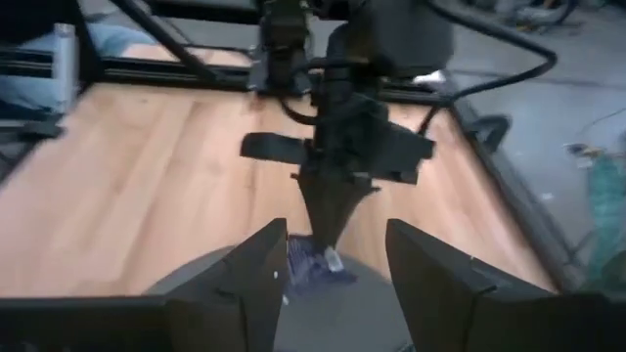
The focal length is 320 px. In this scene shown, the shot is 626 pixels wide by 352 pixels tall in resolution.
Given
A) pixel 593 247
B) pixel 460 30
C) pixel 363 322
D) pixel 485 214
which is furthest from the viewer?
pixel 460 30

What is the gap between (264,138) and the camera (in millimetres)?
231

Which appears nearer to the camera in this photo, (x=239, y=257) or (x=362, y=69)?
(x=239, y=257)

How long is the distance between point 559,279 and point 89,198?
0.618 meters

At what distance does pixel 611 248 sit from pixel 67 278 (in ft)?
1.670

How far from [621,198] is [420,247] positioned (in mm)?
271

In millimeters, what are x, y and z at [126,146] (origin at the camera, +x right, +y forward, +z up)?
(-291, 498, 50)

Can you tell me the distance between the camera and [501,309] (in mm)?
54

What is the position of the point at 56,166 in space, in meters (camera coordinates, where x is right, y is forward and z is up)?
(-0.367, 0.453, 0.016)

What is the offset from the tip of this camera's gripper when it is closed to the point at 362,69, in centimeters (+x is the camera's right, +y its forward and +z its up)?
(3.0, 14.0, 10.4)

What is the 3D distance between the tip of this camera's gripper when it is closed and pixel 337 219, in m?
0.181

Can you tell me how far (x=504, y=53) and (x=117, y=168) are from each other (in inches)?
151.36

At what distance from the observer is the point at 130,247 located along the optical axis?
37.4 centimetres

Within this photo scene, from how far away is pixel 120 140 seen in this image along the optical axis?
1.659 ft

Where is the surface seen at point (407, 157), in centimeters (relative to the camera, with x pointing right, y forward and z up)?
(7.6, 24.7, 1.6)

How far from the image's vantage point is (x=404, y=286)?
92 mm

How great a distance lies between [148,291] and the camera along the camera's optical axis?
340 millimetres

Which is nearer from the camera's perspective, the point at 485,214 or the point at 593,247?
the point at 593,247

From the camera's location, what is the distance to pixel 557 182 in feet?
6.171

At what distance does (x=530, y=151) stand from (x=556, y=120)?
0.593 meters

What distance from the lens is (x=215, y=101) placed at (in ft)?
2.013

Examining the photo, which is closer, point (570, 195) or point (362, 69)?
point (362, 69)

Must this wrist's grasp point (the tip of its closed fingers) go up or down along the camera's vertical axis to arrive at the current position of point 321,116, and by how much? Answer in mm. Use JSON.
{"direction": "up", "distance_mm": 72}

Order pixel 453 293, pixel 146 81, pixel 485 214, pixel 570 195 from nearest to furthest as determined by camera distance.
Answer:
pixel 453 293 → pixel 485 214 → pixel 146 81 → pixel 570 195

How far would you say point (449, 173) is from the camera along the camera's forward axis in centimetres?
53.4

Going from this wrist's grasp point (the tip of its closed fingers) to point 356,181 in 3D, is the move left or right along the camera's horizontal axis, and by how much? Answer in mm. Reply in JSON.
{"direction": "right", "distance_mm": 29}

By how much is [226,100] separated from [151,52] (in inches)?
9.48
